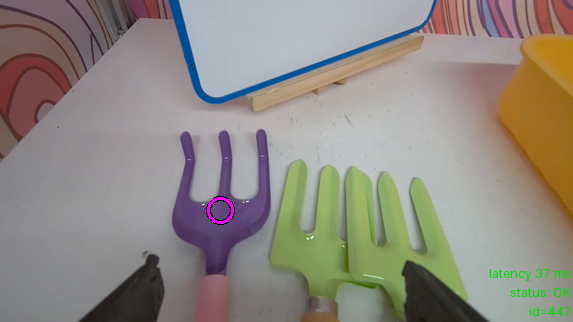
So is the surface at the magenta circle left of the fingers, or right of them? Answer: Left
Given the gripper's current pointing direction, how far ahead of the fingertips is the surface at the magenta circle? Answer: Roughly 8.0 centimetres
